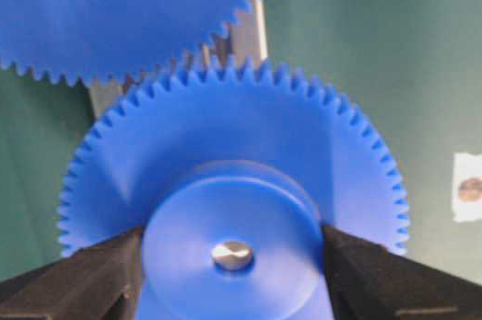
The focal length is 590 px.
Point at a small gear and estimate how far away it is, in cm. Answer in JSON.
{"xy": [234, 159], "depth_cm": 14.0}
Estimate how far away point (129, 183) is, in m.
0.14
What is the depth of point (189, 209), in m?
0.13
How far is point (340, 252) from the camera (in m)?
0.13
